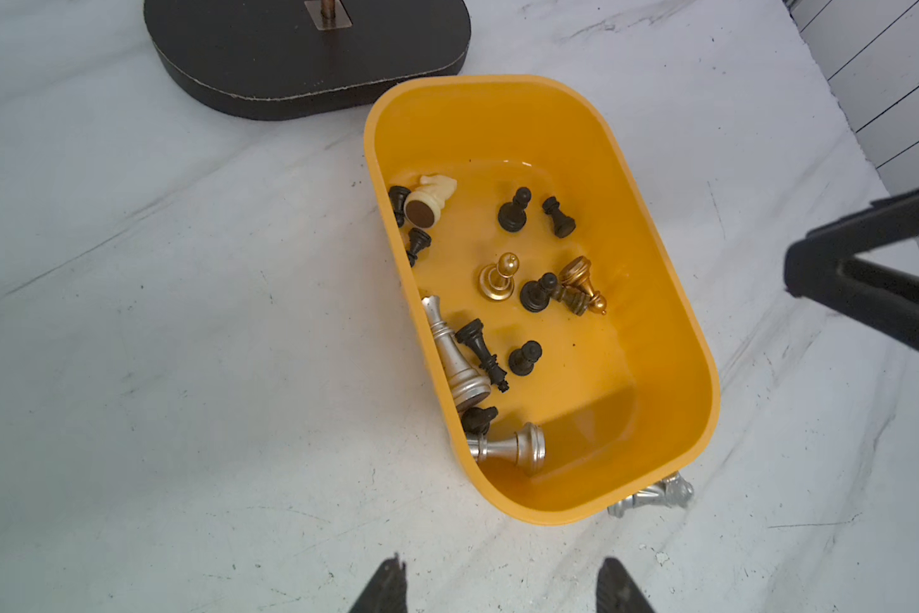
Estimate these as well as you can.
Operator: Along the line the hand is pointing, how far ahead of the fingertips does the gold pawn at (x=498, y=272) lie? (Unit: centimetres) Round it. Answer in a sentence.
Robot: The gold pawn at (x=498, y=272) lies ahead of the gripper tips, along the gripper axis, by 20 cm.
